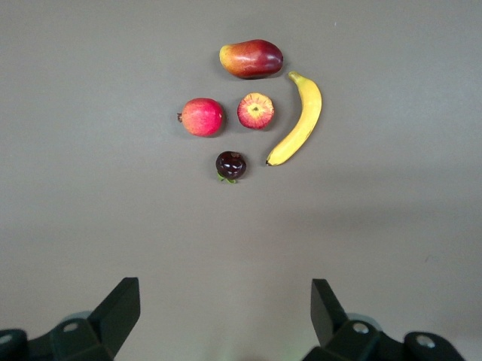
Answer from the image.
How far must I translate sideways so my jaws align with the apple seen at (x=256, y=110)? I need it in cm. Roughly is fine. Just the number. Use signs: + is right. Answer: 3
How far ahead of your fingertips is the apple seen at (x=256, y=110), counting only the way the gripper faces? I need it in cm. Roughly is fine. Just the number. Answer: 40
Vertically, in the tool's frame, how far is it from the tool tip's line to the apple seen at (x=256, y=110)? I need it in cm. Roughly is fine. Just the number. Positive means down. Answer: -16
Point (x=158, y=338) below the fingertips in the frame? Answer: yes
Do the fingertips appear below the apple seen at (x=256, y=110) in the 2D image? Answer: yes
